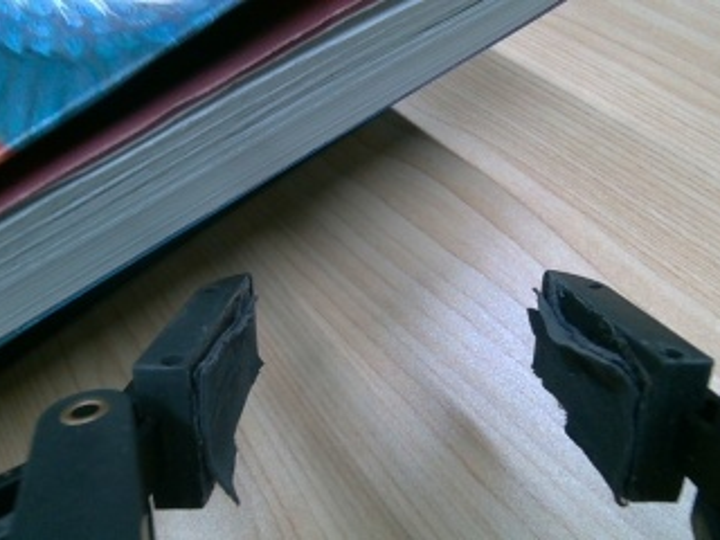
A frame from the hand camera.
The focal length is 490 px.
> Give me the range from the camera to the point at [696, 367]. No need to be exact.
7 centimeters
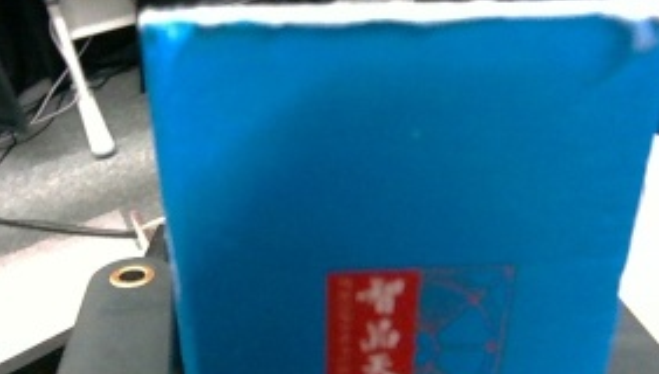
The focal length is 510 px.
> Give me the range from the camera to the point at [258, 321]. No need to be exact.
5 centimeters
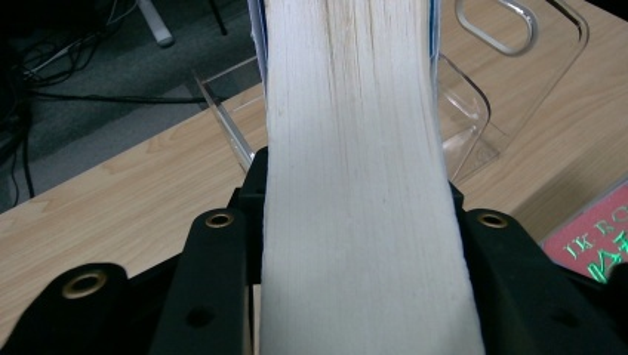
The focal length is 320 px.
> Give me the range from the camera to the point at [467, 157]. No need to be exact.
33 centimeters
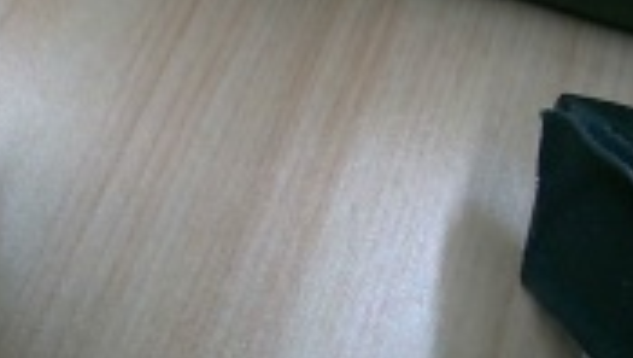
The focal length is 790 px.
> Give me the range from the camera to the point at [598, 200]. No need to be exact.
8 centimeters
